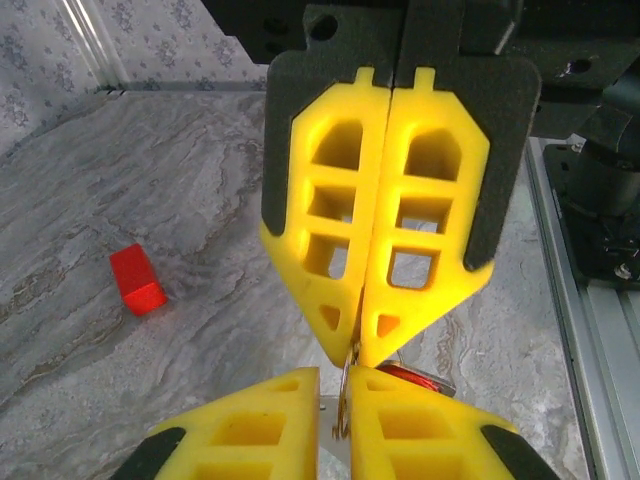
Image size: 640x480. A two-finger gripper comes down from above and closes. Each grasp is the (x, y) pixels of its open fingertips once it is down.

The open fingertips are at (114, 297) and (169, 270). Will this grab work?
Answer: Yes

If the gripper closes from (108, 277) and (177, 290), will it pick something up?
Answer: Yes

